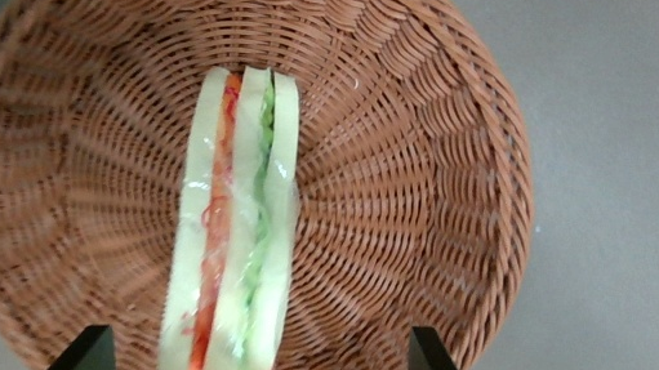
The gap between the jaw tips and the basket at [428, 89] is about 15.2 cm.
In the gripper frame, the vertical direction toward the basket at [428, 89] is up.
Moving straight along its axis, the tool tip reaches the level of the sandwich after 7.8 cm.
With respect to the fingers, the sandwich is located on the left.
